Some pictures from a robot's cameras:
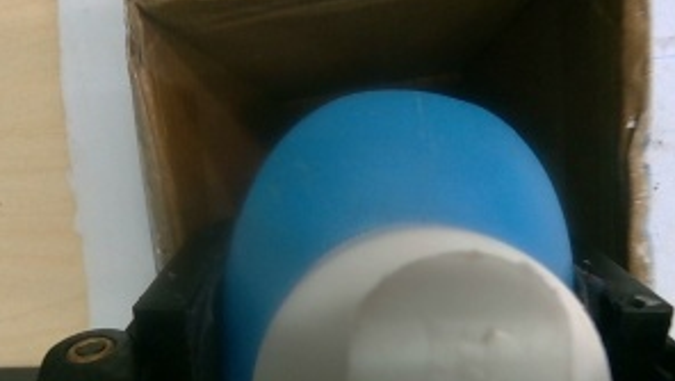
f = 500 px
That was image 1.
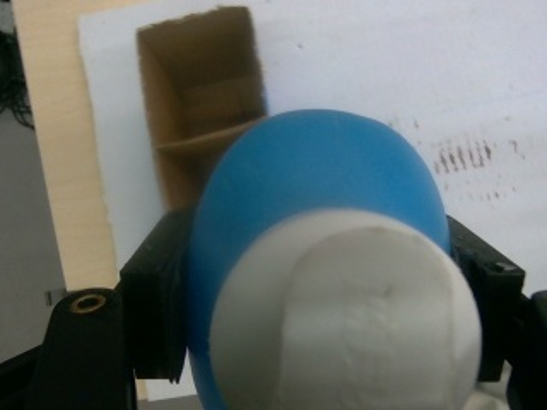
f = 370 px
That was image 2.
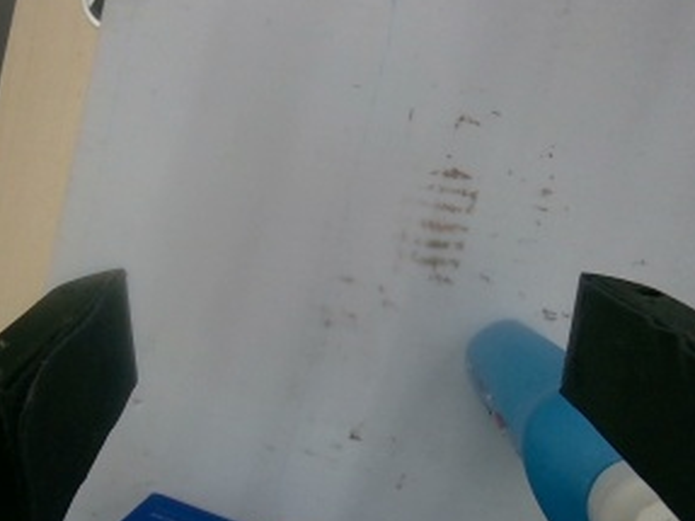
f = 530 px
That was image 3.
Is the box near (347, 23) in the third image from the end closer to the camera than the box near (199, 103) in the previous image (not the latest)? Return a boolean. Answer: True
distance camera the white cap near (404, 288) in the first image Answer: 5.8 cm
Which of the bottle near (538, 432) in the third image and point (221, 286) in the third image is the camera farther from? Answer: Point (221, 286) in the third image
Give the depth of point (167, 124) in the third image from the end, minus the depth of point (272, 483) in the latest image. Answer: -24.4 cm
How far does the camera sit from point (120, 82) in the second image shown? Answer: 47.3 cm
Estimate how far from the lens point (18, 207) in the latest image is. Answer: 37.7 cm
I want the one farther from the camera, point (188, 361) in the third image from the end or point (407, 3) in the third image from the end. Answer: Point (407, 3) in the third image from the end
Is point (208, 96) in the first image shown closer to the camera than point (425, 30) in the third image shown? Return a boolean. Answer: True
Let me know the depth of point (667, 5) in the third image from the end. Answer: 25.1 cm
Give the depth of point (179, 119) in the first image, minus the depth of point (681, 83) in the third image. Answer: -20.9 cm
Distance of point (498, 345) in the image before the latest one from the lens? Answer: 7.8 cm
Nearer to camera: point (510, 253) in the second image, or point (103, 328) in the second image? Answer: Point (103, 328) in the second image
